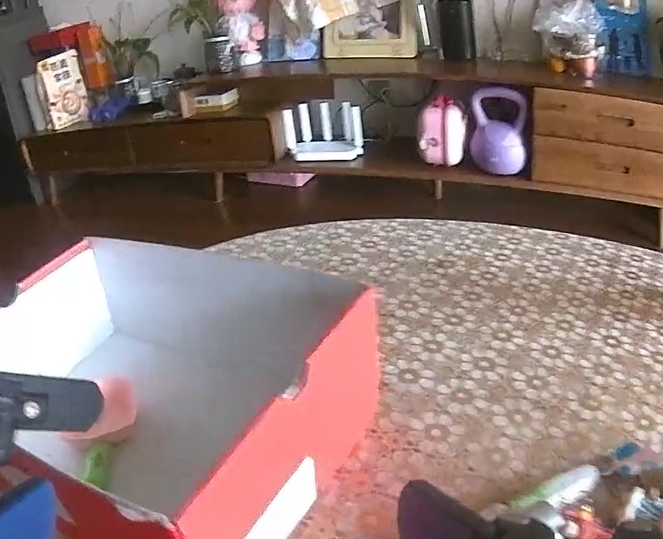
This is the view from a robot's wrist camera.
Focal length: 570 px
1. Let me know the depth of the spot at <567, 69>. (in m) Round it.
~1.6 m
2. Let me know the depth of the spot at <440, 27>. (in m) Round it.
~1.8 m
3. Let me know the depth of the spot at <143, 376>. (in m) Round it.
~0.5 m
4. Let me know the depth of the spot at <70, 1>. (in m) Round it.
~2.1 m
